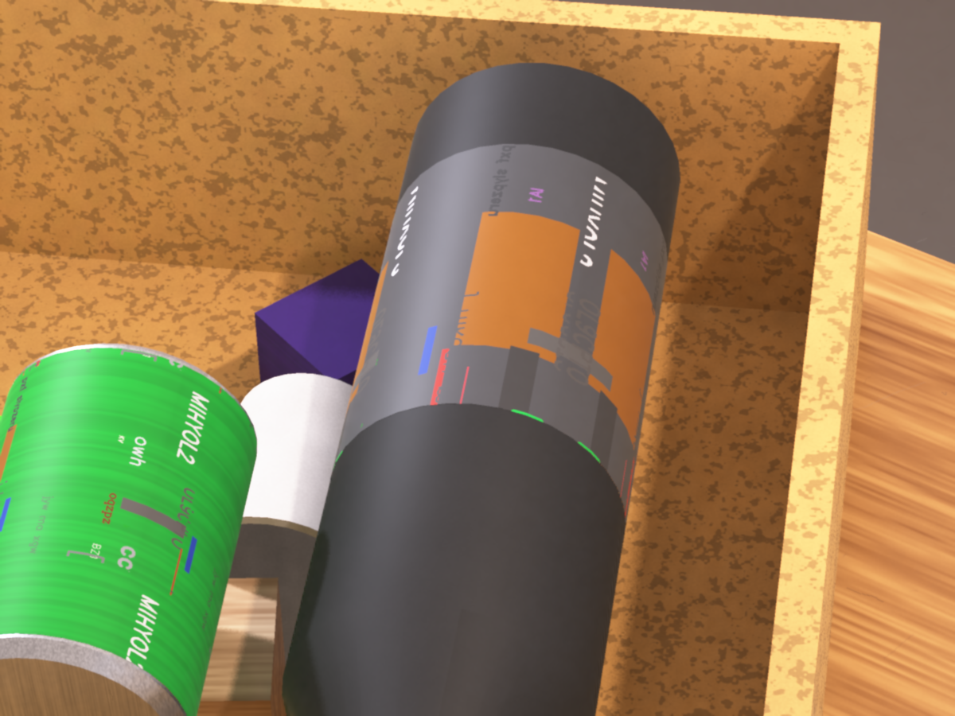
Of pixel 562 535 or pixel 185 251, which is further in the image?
pixel 185 251

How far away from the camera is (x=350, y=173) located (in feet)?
4.09

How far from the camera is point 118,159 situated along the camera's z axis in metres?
1.26

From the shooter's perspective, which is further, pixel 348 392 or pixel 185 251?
pixel 185 251

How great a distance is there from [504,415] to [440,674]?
0.09m

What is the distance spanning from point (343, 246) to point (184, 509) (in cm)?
27.8

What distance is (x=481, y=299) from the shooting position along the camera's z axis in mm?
1075

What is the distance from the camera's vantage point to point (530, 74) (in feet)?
3.77

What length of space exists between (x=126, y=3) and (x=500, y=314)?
216 millimetres

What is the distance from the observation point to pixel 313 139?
1240 mm

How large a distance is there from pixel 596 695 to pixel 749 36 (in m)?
0.27

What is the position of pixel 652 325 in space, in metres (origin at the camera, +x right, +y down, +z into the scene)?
(0.053, -0.010, 1.117)

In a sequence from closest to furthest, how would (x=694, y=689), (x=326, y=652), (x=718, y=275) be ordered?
1. (x=326, y=652)
2. (x=694, y=689)
3. (x=718, y=275)

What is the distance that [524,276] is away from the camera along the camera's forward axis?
1082 mm

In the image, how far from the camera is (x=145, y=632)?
0.98 metres

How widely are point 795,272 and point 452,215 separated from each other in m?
0.18

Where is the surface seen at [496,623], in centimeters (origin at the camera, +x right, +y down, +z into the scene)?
(0.5, 7.2, 98.8)

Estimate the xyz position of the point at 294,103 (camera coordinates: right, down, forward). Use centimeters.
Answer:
(-6.2, -8.6, 123.1)

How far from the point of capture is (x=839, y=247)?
3.629 feet

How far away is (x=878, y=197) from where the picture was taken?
105.74 inches

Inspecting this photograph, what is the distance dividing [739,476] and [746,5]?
1699 mm

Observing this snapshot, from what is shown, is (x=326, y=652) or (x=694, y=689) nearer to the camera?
(x=326, y=652)

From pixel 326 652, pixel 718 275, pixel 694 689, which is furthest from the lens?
pixel 718 275
